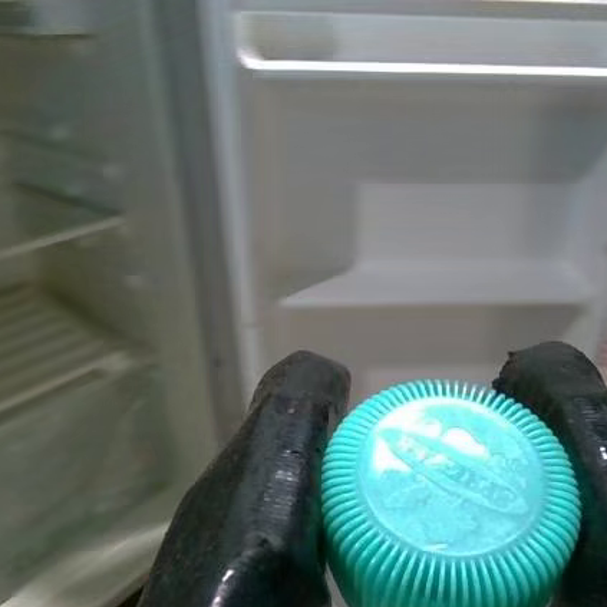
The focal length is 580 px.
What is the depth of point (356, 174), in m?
0.549
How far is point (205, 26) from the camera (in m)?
0.413
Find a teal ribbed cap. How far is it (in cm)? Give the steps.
Location: (449, 495)
Edges: (325, 523), (579, 523)
Apparent span = 579 - 325 = 254 px
True span ~ 3.0 cm
Depth = focal length * true span / apparent span = 580 * 3.0 / 254 = 6.9 cm
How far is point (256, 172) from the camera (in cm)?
48.7
